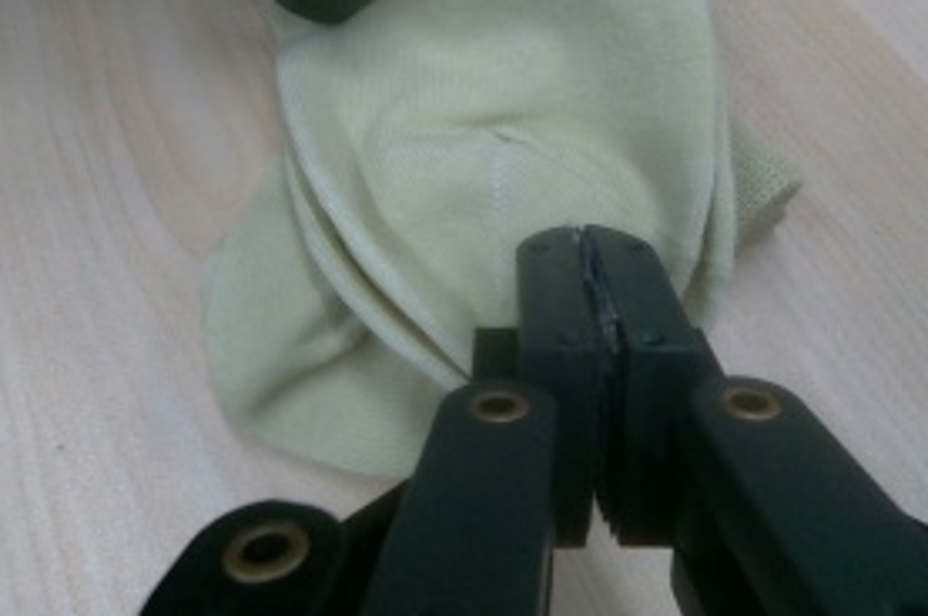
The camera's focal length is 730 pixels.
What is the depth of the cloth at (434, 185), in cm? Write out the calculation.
True size ≈ 8.1 cm
Opposite edges: (208, 300), (713, 45)
Size in the image = sqrt((713 - 208)^2 + (300 - 45)^2) = 566 px
Distance = focal length * true size / size in the image = 730 * 8.1 / 566 = 10.4 cm
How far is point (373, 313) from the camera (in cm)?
9.8
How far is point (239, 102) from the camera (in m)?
0.149
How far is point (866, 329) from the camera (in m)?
0.124
